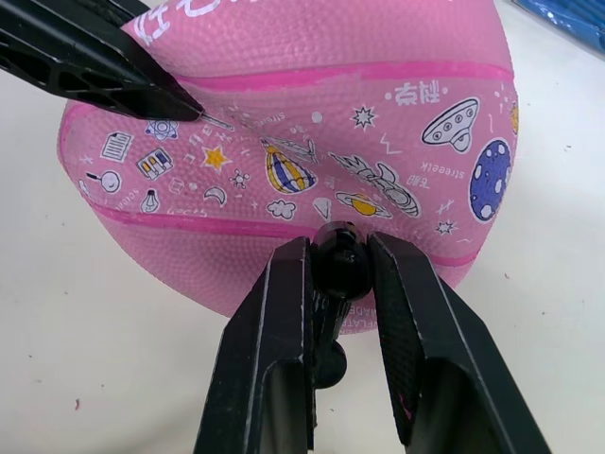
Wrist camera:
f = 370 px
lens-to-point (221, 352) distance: 6.2 cm
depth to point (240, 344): 6.2 cm
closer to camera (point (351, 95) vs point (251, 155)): point (351, 95)
